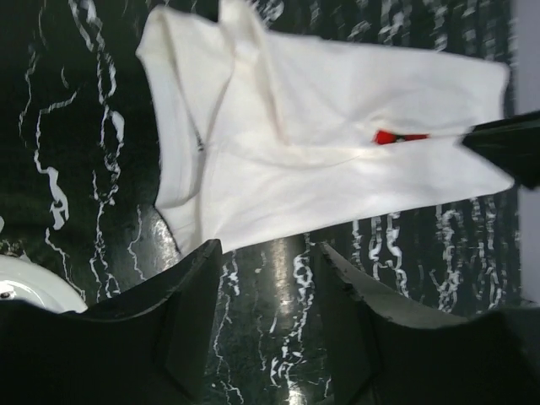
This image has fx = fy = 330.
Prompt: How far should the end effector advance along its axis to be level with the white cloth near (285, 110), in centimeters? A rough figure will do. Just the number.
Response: 25

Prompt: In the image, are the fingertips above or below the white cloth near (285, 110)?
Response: below

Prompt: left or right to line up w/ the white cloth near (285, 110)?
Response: right

